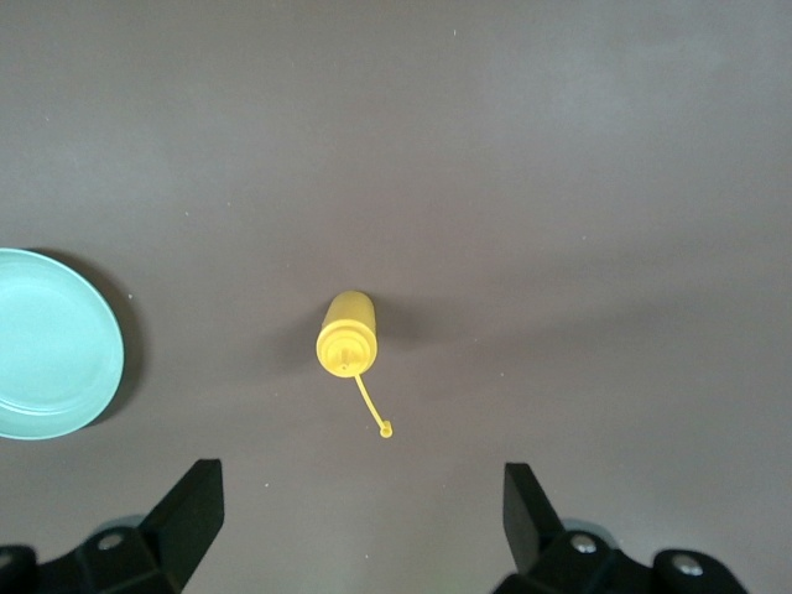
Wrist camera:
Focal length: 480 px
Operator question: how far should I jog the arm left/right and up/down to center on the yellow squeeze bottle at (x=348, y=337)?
left: 0.026 m, up: 0.007 m
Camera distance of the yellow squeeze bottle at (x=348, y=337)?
0.364 m
